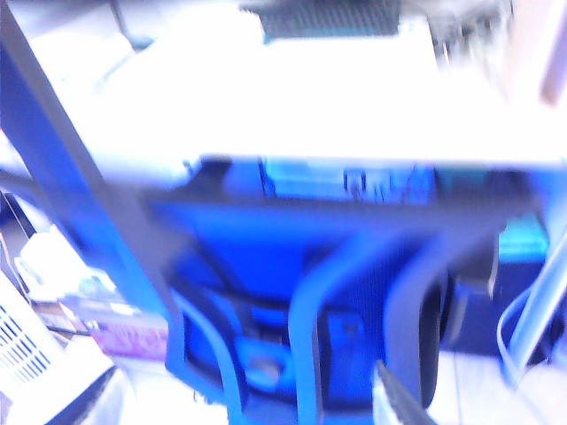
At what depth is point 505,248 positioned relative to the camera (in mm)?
858

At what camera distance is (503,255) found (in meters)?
0.86

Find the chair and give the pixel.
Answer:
(337,265)

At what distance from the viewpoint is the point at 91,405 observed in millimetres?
80

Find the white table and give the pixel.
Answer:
(311, 98)
